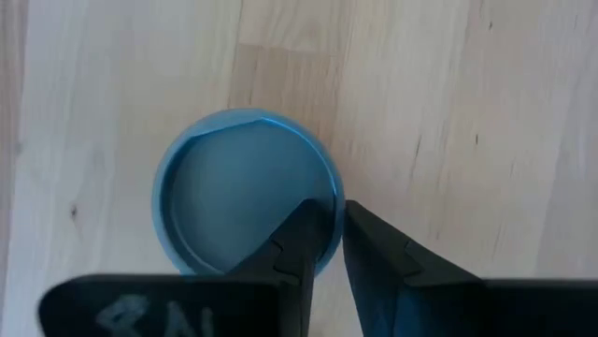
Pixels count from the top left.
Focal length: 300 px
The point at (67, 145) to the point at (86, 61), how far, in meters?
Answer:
Straight line: 0.037 m.
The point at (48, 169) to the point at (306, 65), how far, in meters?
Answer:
Straight line: 0.121 m.
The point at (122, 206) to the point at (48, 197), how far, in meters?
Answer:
Straight line: 0.034 m.
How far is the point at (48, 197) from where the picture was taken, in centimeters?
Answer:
That's 13.3 cm.
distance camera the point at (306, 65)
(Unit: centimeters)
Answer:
It's about 12.3 cm away.
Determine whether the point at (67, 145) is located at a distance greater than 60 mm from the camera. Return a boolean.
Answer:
true
